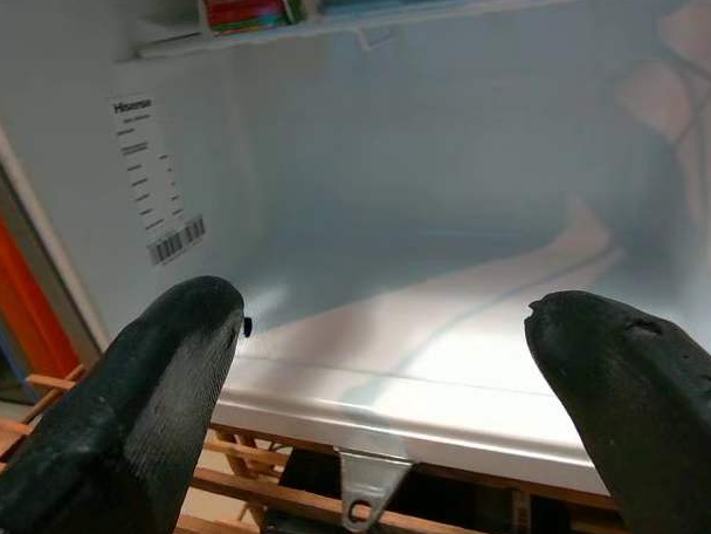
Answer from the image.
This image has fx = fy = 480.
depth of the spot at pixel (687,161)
27.6 centimeters.
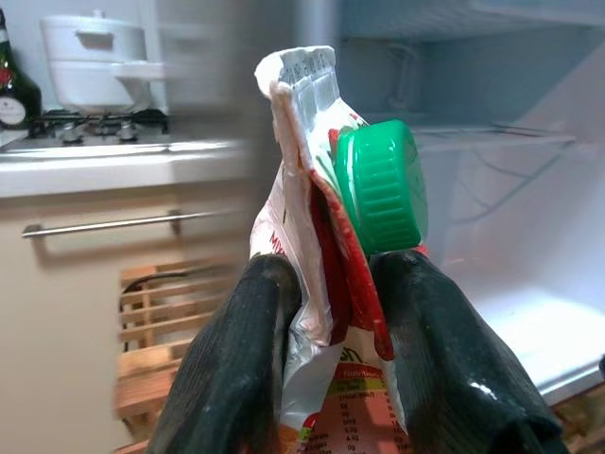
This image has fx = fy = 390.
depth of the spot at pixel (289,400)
7.9 centimeters.
